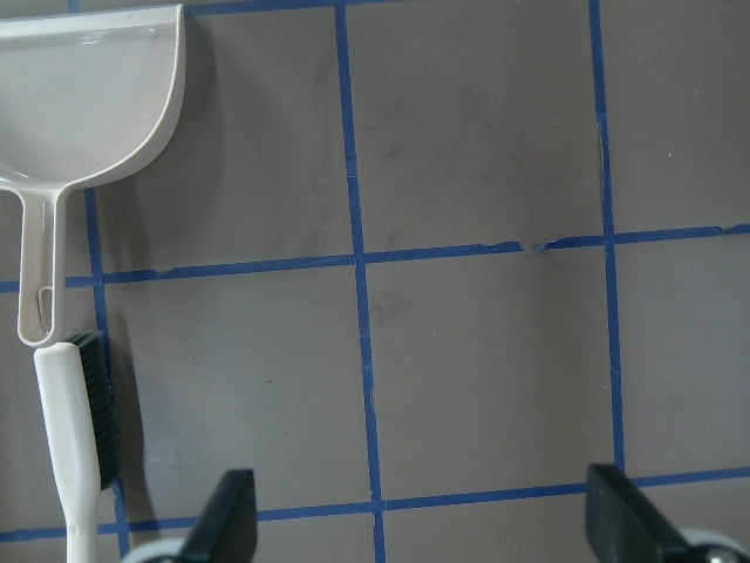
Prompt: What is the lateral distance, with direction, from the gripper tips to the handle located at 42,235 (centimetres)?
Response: Close to 29.1cm left.

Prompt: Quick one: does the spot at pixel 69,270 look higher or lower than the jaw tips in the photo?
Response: The spot at pixel 69,270 is higher in the photo.

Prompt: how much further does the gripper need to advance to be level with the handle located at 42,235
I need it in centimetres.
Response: Estimated 29.7cm.

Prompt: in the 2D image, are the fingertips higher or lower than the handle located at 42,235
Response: The fingertips are lower in the 2D image.

